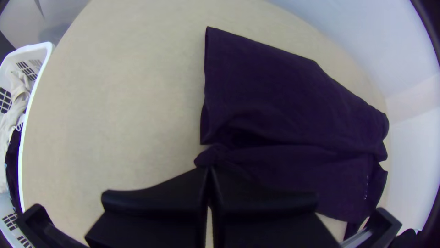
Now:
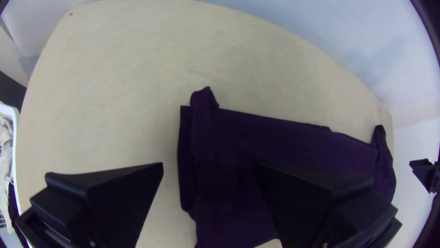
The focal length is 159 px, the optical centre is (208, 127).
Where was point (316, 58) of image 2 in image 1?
[299, 25]
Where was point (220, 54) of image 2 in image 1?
[227, 10]
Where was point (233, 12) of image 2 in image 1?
out of view
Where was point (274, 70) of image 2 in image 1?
[264, 23]
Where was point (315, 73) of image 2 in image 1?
[297, 32]
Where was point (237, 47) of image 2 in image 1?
[238, 8]
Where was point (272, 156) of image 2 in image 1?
[266, 59]
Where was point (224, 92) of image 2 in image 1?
[230, 26]
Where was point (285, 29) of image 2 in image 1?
[273, 5]
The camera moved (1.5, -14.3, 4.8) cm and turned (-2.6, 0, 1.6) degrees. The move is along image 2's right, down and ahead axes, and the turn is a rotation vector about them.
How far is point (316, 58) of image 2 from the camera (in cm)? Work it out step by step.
In image 1: (299, 25)
Lens distortion: too large to triangulate
Estimated depth ~ 22.5 cm
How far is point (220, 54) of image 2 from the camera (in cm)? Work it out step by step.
In image 1: (227, 10)
Lens distortion: too large to triangulate
Estimated depth ~ 18.1 cm
